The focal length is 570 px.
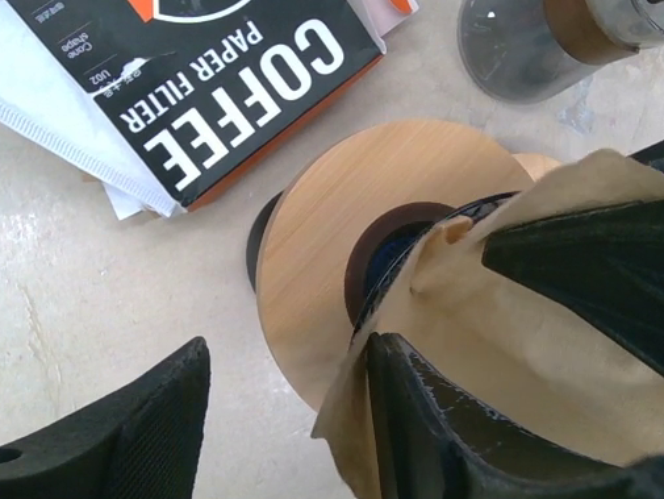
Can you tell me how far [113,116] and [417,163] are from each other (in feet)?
0.454

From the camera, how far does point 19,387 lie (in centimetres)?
30.4

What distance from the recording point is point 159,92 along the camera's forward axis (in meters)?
0.260

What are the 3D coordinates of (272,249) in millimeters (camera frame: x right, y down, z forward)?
(-20, 0, 193)

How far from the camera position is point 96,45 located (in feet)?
0.816

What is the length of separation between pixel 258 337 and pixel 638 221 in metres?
0.255

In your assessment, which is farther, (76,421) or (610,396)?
(610,396)

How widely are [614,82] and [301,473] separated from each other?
0.339m

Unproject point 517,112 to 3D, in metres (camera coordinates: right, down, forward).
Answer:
(0.123, -0.090, 0.374)

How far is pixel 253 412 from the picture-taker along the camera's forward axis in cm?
34.3

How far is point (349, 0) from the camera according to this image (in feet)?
0.933

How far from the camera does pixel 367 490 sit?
15.0 centimetres

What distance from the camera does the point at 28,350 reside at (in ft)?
0.998

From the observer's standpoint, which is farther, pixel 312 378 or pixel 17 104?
pixel 17 104

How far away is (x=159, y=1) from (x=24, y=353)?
0.197 m

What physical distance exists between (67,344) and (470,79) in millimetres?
289

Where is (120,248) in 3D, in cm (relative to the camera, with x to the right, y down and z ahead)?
(-11.7, -0.1, 31.2)

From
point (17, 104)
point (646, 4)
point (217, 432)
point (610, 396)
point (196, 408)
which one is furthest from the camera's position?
point (217, 432)

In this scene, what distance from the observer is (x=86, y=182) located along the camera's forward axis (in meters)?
0.296

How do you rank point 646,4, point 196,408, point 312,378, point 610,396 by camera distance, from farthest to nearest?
point 646,4
point 312,378
point 610,396
point 196,408

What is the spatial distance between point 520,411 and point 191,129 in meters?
0.190

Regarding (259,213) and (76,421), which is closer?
(76,421)

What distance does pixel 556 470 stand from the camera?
66 mm
